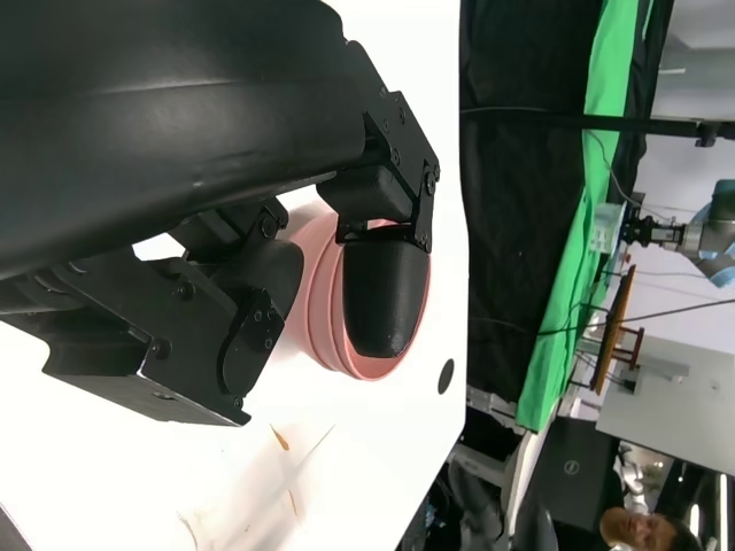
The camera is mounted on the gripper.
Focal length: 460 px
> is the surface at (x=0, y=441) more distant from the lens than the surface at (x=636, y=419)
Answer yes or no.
no
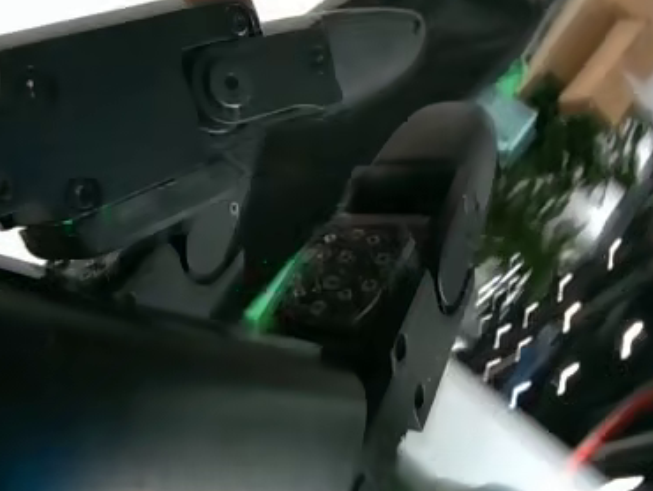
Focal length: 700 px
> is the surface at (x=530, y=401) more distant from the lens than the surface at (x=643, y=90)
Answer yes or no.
yes
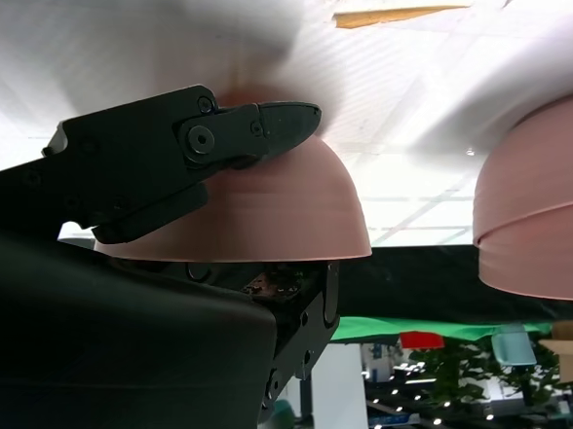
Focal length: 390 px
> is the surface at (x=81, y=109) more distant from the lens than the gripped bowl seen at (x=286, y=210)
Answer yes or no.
yes
